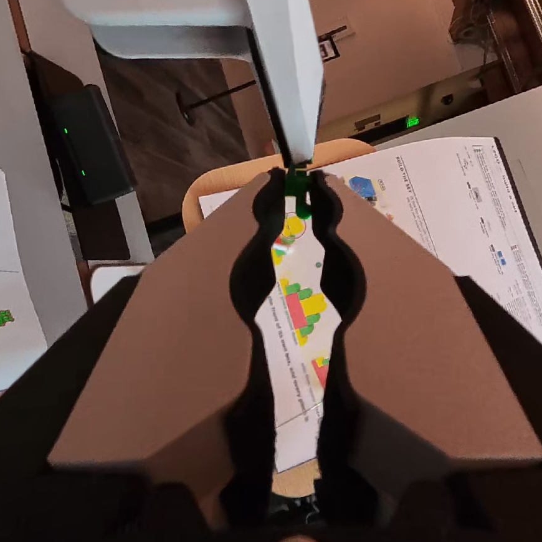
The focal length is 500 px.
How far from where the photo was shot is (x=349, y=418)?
0.072 metres

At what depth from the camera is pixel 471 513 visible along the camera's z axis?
61 mm

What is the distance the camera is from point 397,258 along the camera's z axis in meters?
0.097

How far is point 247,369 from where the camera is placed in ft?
0.257

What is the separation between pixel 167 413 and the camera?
7.4cm

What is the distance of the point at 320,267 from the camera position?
55.2cm

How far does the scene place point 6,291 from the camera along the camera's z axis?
442 mm

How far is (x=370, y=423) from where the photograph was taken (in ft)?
0.233
